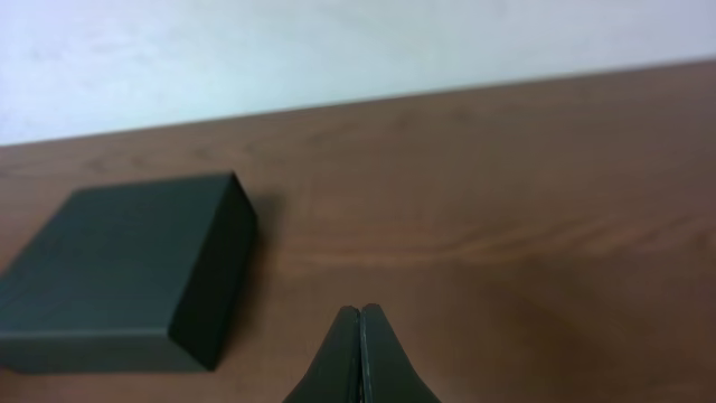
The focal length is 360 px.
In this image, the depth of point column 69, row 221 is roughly 377 mm.
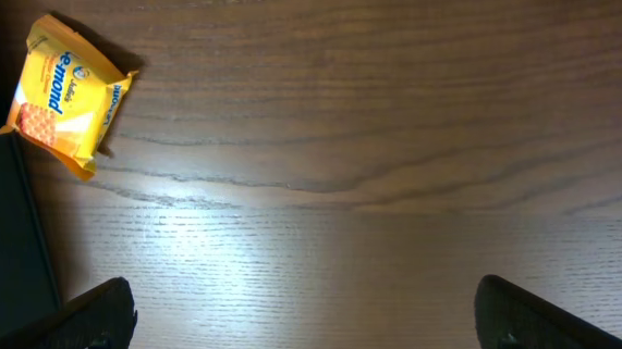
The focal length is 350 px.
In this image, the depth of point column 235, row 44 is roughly 211 mm.
